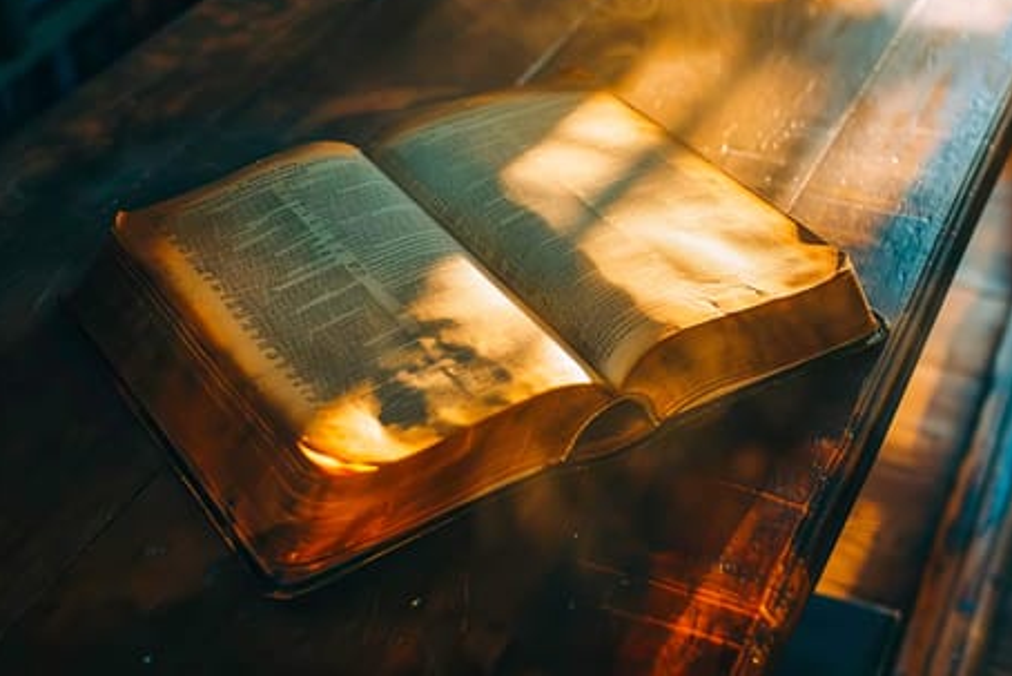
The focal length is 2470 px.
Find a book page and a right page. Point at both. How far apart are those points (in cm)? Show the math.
Book page: pixel (344, 304), depth ≈ 92.8 cm
Right page: pixel (627, 244), depth ≈ 95.6 cm
Gap in the image plane ≈ 11.0 cm
Depth gap = 95.6 - 92.8 = 2.8 cm
Distance = sqrt(gap in the image plane^2 + depth gap^2) = sqrt(11.0^2 + 2.8^2) = 11.4 cm
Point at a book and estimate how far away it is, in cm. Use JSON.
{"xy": [449, 313], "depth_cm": 91.8}
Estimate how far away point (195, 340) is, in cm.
92.1
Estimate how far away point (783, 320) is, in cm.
93.8
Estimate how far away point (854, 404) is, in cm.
94.0
